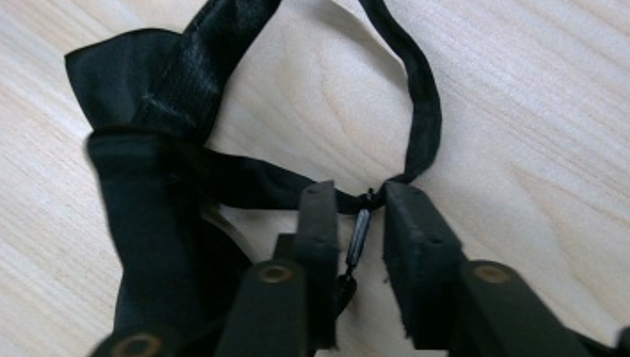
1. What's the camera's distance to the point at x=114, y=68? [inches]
Close to 4.3 in.
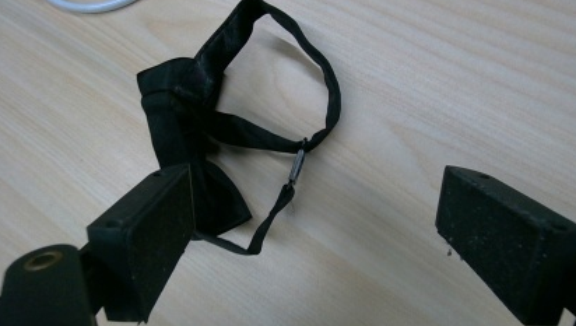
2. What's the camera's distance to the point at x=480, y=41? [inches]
Close to 5.9 in.
